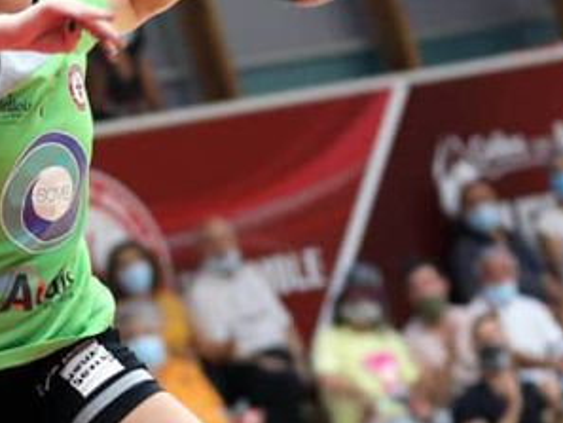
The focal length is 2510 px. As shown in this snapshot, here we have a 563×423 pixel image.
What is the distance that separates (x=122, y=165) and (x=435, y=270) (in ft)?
5.93

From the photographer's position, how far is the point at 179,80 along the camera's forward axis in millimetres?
17176

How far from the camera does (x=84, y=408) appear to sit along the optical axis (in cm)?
456

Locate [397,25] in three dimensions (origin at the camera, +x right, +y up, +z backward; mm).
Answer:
(821, 1323, -17954)

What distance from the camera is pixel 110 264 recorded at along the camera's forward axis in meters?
12.1

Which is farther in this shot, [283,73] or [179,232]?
[283,73]

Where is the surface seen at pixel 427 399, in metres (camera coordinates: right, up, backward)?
(0.73, -0.94, -12.61)

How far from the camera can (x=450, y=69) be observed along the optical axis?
1539cm

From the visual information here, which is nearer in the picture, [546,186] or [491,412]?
[491,412]

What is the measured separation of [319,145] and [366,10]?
3.99 meters

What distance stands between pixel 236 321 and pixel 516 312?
5.34 ft

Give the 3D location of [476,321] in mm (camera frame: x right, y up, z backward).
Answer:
(966, -545, -12538)

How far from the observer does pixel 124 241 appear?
40.8 feet

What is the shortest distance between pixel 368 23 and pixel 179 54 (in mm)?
1708

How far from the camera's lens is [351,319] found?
12997 mm

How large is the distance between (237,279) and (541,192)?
3307mm

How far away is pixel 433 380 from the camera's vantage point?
12666 millimetres

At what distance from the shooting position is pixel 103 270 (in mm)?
12501

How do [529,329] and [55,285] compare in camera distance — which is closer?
[55,285]

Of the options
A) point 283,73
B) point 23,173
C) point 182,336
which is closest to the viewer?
point 23,173

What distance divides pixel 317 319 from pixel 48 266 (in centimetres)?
940

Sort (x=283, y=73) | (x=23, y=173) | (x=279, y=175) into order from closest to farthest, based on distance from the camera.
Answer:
(x=23, y=173) < (x=279, y=175) < (x=283, y=73)

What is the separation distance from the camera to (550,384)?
40.6ft
